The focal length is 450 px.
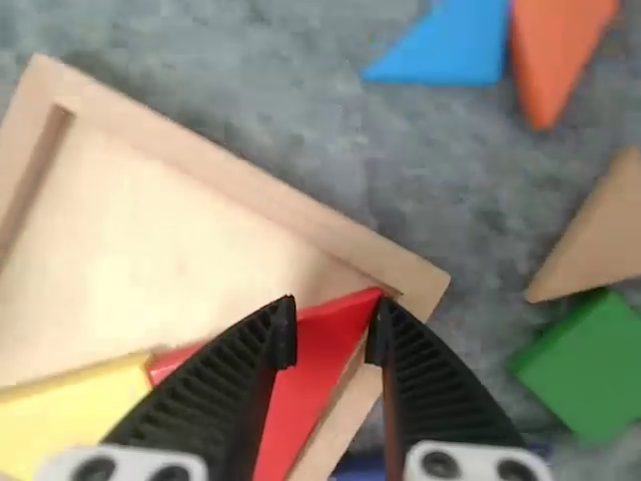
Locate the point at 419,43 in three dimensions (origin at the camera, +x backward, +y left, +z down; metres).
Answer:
(-0.121, -0.027, -0.051)

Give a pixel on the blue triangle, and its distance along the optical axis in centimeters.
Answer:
[451, 45], 12.1 centimeters

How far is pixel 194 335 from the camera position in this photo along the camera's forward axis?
14.3cm

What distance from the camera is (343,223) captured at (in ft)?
0.42

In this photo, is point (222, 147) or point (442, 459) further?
point (222, 147)

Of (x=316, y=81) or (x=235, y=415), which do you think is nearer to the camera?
(x=235, y=415)

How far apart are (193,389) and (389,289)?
6.7 cm

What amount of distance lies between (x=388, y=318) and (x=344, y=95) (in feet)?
0.21

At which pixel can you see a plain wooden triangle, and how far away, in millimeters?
(597, 242), 130 millimeters

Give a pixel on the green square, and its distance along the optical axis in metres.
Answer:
[587, 362], 0.135 metres

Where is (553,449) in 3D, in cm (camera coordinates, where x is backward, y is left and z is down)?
(-15.2, -7.9, 7.1)

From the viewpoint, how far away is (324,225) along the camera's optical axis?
0.13m

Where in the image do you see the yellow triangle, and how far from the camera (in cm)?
[70,410], 13.9 cm

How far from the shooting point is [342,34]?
0.416ft

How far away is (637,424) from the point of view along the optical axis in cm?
15.2

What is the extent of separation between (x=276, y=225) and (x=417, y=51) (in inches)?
2.43

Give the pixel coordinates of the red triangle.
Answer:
(309,376)

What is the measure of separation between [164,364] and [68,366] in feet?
0.11

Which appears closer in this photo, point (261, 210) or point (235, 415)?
point (235, 415)

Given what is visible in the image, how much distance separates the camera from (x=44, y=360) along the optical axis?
0.14 meters

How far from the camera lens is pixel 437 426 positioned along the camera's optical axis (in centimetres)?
8.4

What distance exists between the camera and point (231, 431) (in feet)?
0.27

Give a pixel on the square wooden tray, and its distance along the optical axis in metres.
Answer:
(250,196), 0.127 metres
